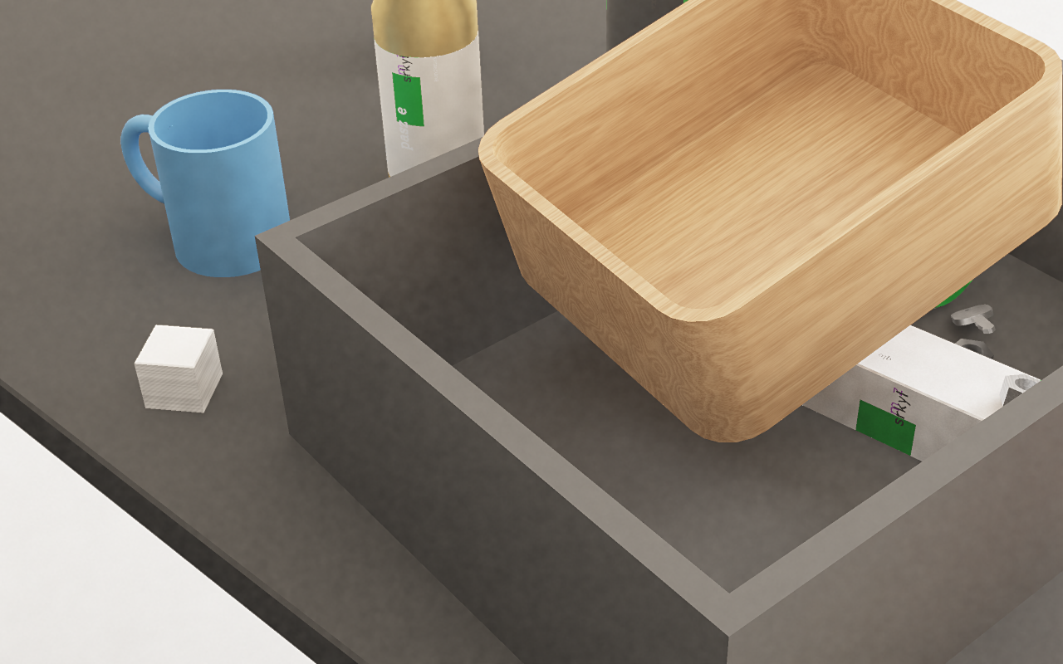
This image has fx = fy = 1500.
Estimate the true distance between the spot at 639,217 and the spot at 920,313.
15.1 centimeters
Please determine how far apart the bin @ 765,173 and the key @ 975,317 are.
14.2 centimeters
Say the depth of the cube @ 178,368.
74.3 centimeters
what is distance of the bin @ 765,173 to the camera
73.3 centimeters
